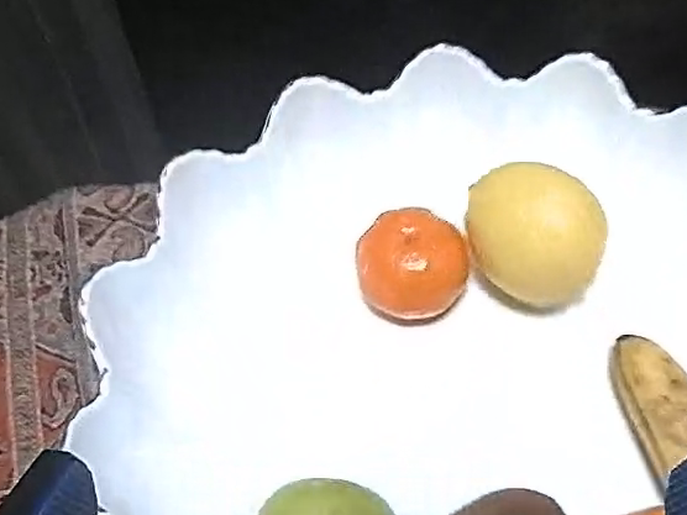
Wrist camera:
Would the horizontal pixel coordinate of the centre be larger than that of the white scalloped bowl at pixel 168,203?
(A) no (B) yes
(B)
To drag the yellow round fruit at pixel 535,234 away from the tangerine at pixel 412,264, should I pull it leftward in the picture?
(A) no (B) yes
(A)
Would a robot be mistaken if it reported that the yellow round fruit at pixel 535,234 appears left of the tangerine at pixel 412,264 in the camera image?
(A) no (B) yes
(B)
